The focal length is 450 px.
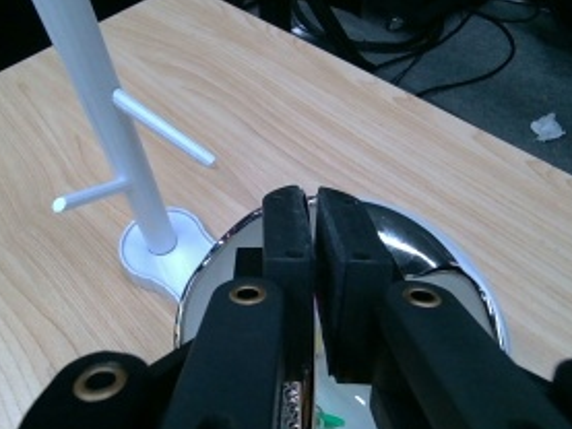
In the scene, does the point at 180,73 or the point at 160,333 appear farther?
the point at 180,73

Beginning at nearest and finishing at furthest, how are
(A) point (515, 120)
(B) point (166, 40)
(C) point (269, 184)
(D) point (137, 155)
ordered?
(D) point (137, 155) → (C) point (269, 184) → (B) point (166, 40) → (A) point (515, 120)

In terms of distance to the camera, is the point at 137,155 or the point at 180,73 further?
the point at 180,73

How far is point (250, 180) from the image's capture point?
0.35m

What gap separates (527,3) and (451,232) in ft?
5.71

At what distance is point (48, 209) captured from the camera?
0.34m

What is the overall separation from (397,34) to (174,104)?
1352mm

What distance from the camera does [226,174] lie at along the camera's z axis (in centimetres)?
35.3

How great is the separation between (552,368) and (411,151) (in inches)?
7.00

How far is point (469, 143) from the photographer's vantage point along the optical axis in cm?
36.1

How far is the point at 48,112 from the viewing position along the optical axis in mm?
407

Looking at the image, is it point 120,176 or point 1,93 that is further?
point 1,93

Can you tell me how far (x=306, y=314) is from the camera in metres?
0.08

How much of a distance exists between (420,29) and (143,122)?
156.3 cm

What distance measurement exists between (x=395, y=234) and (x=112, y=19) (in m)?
0.47

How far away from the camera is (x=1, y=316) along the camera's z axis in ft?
0.94

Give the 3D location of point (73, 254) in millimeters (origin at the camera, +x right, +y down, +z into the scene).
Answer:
(-150, 29, 312)

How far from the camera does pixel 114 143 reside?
0.709ft

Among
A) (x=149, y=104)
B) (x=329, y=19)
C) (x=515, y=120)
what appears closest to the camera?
(x=149, y=104)

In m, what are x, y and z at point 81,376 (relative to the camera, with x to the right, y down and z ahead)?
(-0.027, 0.021, 0.057)

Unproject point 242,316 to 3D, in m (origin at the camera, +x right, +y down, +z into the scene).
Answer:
(-0.007, 0.015, 0.067)

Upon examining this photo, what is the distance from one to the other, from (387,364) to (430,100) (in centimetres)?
141.1

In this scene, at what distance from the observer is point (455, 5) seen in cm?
154.9
